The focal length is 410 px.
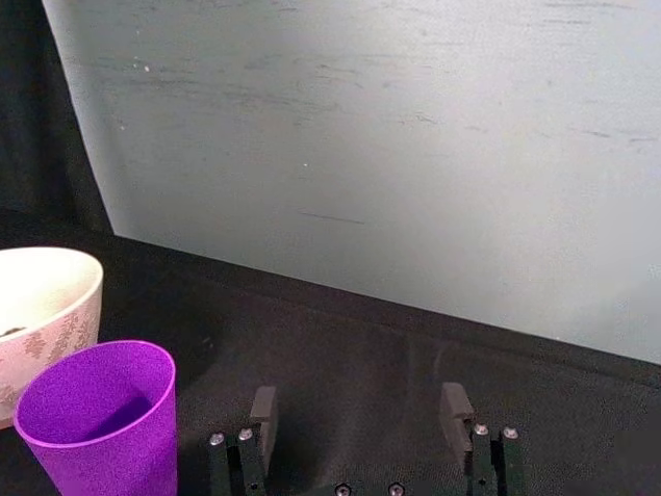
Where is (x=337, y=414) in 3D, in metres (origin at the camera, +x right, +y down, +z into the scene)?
(0.005, 0.116, 0.285)

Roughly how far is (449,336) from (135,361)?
0.254 metres

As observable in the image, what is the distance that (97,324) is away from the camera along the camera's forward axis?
29.1cm

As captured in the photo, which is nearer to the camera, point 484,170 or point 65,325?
point 65,325

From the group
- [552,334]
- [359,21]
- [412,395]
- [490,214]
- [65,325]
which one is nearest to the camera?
[65,325]

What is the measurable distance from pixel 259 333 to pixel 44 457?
0.202 m

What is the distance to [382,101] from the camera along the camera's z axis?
0.626 m

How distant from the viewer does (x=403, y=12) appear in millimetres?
568

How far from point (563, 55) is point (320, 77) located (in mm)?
340

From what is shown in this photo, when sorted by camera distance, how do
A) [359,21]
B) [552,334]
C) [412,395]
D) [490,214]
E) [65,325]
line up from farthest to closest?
[552,334] > [490,214] > [359,21] > [412,395] > [65,325]

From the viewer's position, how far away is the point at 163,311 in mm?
382

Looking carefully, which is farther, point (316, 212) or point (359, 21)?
point (316, 212)

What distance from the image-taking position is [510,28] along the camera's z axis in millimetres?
530

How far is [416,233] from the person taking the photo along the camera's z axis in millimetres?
693

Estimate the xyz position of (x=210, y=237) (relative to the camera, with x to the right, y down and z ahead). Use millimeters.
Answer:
(-253, -22, 865)

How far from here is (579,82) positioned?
527 mm

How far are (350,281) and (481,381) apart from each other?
1.555ft

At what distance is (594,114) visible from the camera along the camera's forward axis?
21.04 inches

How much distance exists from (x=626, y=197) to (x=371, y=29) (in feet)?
1.406

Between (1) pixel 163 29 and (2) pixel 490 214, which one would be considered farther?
(1) pixel 163 29

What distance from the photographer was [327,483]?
241 mm

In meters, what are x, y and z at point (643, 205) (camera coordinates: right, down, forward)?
(0.429, -0.059, 0.557)

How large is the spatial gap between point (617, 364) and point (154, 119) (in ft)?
2.685
